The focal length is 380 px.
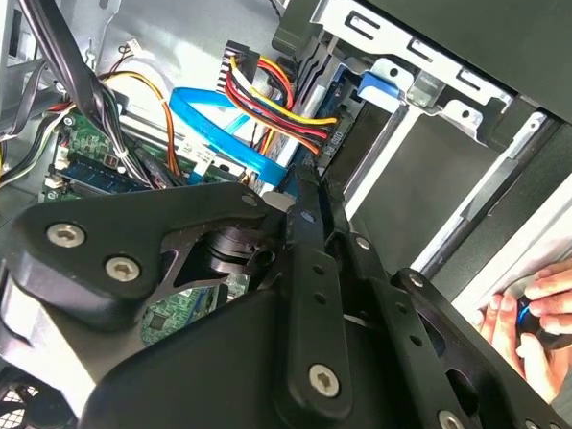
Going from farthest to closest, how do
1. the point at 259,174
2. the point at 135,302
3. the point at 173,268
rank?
the point at 259,174
the point at 173,268
the point at 135,302

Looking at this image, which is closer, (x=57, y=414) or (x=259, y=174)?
(x=259, y=174)

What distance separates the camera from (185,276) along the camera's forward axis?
10.3cm

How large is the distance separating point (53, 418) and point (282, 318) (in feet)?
1.115

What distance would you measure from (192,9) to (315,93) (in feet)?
0.551

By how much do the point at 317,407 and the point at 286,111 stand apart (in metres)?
0.124

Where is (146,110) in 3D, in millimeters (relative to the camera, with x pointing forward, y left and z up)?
(299, 110, 82)

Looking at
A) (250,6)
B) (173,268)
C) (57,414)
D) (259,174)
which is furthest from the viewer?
(57,414)

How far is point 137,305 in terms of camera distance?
0.218ft

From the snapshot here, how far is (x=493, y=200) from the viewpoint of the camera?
0.525ft

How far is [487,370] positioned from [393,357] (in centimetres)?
3.2

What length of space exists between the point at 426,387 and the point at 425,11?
0.115 metres

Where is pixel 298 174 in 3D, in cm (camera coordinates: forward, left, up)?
(14.5, -0.5, 1.5)

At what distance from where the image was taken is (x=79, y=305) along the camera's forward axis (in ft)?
0.208

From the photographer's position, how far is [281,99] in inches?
8.56

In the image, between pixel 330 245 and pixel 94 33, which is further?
pixel 94 33

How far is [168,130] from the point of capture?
0.924 ft

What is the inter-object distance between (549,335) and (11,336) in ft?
1.464

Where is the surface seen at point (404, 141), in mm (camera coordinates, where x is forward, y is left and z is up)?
(294, -92, 56)

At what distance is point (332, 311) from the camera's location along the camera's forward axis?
7.9 centimetres

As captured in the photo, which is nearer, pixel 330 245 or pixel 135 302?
pixel 135 302

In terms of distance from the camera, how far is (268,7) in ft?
0.898

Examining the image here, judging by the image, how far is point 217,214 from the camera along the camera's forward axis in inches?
3.85
